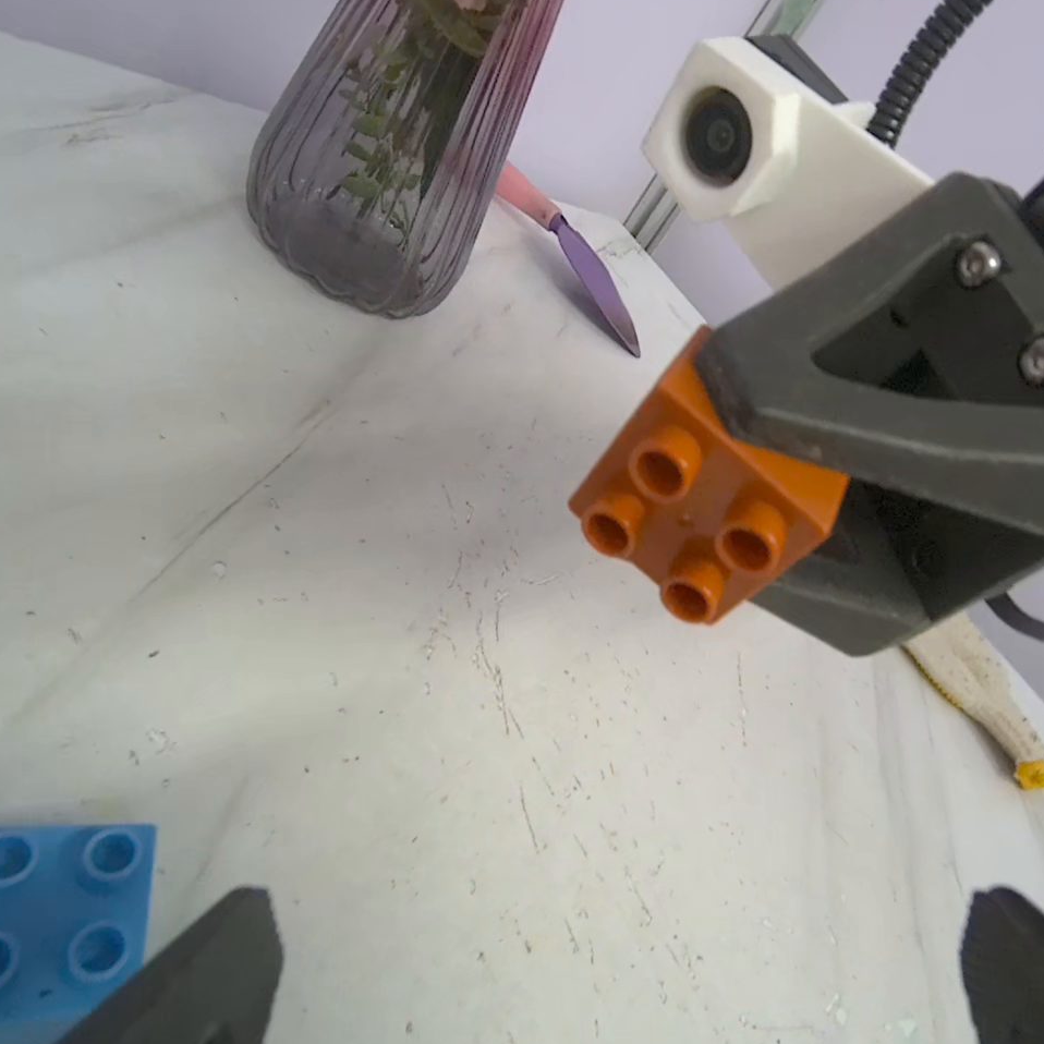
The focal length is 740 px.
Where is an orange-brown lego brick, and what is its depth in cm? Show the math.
Position in the image: (689, 504)
Edges: (632, 418), (779, 574)
Apparent size = √((779 − 632)² + (574 − 418)²) = 214 px
Real size ≈ 3.0 cm
Depth = focal length × real size ÷ apparent size = 740 × 3.0 ÷ 214 = 10.4 cm
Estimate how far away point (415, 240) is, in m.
0.354
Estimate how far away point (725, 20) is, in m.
0.663
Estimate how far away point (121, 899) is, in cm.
13.9
